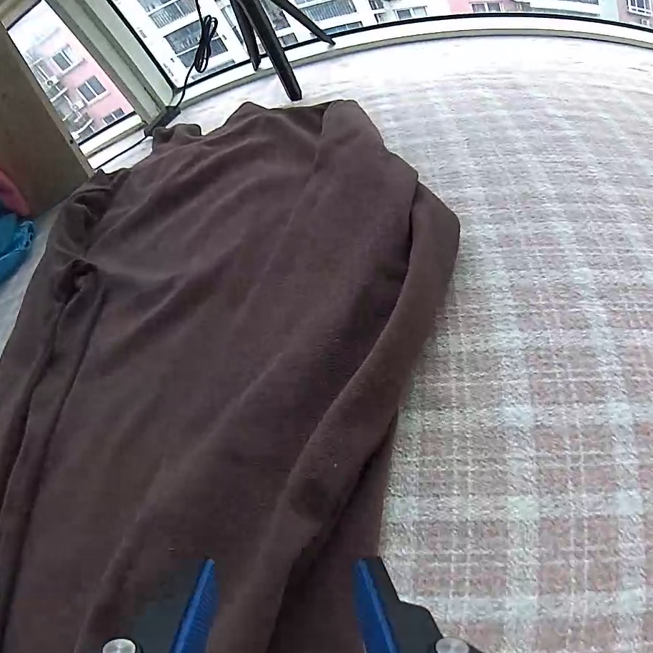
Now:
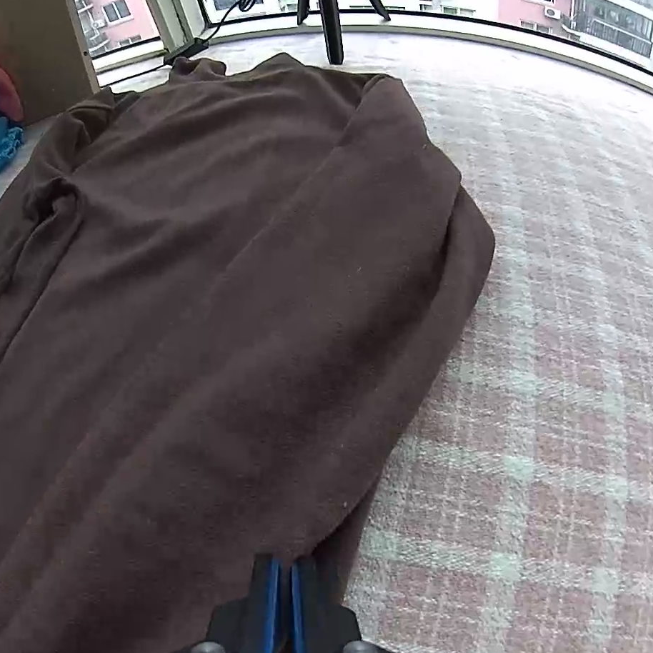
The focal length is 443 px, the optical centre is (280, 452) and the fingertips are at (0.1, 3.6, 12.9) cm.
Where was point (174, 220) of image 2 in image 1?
[185, 273]
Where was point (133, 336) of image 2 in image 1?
[169, 381]
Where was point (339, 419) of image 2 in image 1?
[345, 408]
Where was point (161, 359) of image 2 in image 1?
[197, 390]
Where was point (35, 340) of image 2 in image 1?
[84, 399]
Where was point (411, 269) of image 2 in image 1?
[384, 266]
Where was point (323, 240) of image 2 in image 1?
[314, 259]
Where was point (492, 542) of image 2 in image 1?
[506, 488]
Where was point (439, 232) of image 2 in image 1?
[403, 227]
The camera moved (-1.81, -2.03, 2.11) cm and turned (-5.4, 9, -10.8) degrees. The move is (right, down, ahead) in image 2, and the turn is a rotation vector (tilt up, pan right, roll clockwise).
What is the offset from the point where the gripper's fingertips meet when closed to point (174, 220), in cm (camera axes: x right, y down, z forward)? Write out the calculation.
In image 1: (185, 273)
Lens distortion: too large to triangulate
Depth by eye ≈ 20.5 cm
Right of the camera ≈ -5.5 cm
Down from the camera ≈ -12.2 cm
Offset = (right, down, depth) - fingertips = (-5.5, -12.2, 20.5) - (0.1, 3.6, 12.9) = (-5.6, -15.8, 7.6) cm
If I closed now, would that point be between the fingertips? no
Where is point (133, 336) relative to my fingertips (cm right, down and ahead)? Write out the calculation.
In image 1: (169, 381)
Lens distortion: too large to triangulate
Depth by eye ≈ 19.1 cm
Right of the camera ≈ -6.8 cm
Down from the camera ≈ -5.3 cm
Offset = (right, down, depth) - fingertips = (-6.8, -5.3, 19.1) - (0.1, 3.6, 12.9) = (-6.9, -8.9, 6.2) cm
If I closed now, would that point be between the fingertips? no
